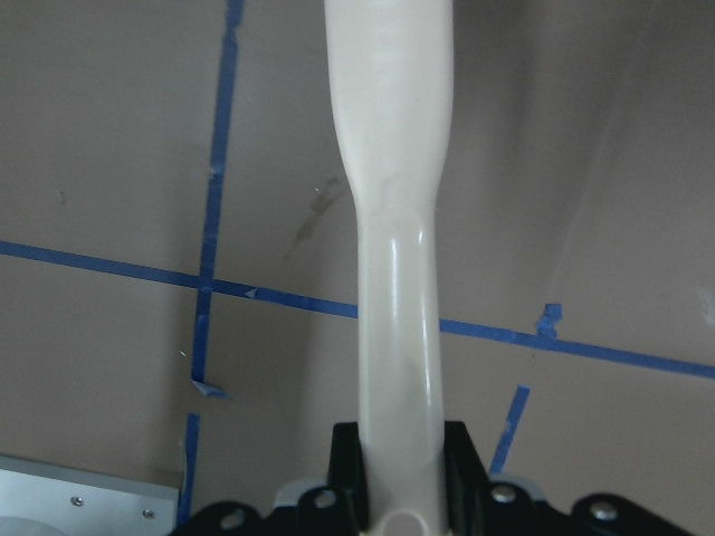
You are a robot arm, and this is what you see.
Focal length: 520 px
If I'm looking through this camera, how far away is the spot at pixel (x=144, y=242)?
Looking through the camera, the spot at pixel (x=144, y=242) is about 349 mm away.
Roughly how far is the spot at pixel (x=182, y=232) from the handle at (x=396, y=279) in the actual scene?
The spot at pixel (x=182, y=232) and the handle at (x=396, y=279) are 238 mm apart.
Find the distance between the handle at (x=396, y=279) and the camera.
The image puts the handle at (x=396, y=279) at a depth of 147 mm.
